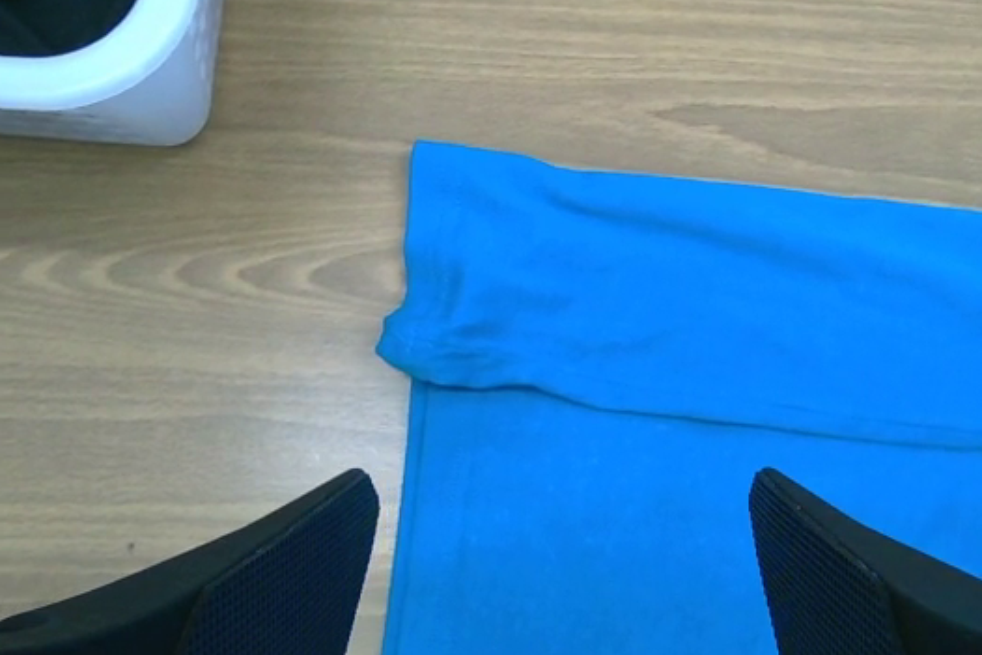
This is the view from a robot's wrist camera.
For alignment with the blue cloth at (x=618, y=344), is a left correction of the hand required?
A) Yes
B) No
B
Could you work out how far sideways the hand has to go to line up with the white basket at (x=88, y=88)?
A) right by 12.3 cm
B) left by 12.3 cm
B
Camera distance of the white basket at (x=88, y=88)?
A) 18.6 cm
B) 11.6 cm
A
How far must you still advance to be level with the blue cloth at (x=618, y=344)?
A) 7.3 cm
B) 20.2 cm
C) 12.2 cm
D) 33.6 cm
C
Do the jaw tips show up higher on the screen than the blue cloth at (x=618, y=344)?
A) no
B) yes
A
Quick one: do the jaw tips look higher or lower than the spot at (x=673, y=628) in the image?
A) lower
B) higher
B
